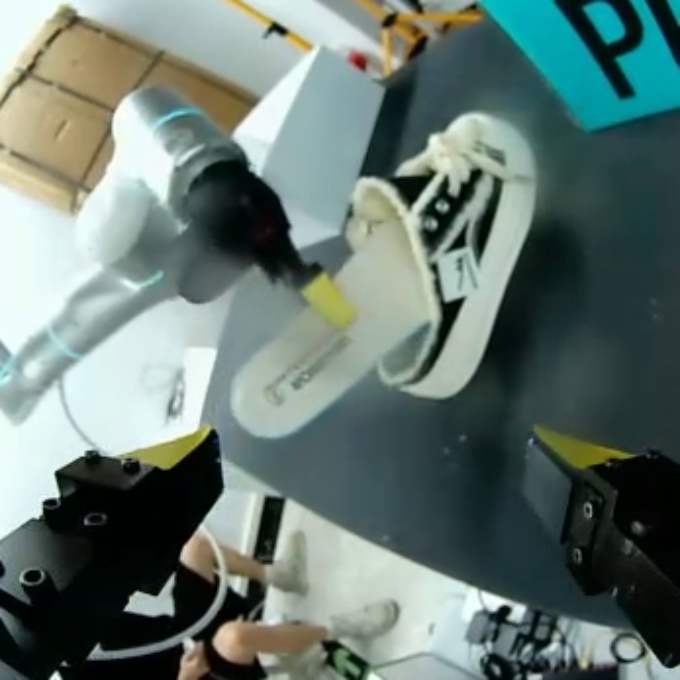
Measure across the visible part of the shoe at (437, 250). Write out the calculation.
Real size ≈ 13.6 cm
Endpoints: (350, 219), (509, 276)
Apparent size = √((509 − 350)² + (276 − 219)²) = 169 px
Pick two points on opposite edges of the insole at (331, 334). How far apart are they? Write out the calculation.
Real size ≈ 6.4 cm
Endpoints: (305, 310), (369, 371)
Apparent size = √((369 − 305)² + (371 − 310)²) = 88 px
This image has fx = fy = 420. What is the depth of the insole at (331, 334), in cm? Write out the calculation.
Distance from the camera = focal length × real size / apparent size = 420 × 6.4 / 88 = 30.5 cm
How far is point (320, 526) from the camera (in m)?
1.485
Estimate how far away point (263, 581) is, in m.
1.411
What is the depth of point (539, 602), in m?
0.195
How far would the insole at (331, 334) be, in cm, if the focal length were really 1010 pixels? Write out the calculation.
Distance from the camera = focal length × real size / apparent size = 1010 × 6.4 / 88 = 73.5 cm
